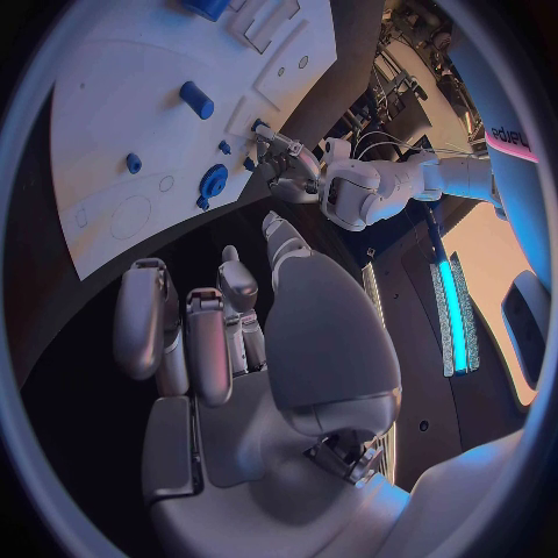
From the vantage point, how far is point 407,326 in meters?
1.28

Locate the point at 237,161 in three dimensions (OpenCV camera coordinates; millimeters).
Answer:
(-77, -195, 285)

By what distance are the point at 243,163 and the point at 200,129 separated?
0.17m

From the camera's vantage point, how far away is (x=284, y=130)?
1.075 feet

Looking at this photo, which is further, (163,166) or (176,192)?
(176,192)

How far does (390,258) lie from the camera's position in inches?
85.45

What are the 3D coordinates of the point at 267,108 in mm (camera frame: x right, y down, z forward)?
(-12, -235, 210)

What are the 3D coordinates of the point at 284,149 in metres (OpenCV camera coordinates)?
(0.016, -0.178, 0.235)

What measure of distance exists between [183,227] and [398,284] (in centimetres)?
234.9

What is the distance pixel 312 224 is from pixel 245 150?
1.76 meters

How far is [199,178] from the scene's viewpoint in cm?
23.0

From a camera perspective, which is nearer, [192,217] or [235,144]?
[235,144]

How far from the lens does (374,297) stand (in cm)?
195.9

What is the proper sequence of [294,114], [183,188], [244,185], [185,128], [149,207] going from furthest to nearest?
[244,185] > [294,114] > [183,188] > [149,207] > [185,128]

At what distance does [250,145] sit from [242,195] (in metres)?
0.18

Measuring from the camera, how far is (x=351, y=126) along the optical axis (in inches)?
47.67

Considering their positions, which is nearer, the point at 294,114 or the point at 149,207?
the point at 149,207

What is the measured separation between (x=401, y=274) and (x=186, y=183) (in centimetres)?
245.5

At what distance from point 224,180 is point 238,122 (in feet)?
0.32

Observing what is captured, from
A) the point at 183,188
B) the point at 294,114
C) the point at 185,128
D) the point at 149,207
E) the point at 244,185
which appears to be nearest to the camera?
the point at 185,128

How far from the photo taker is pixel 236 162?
28.4 centimetres

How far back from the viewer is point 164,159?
13.8 cm

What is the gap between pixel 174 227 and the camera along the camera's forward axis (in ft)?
0.92
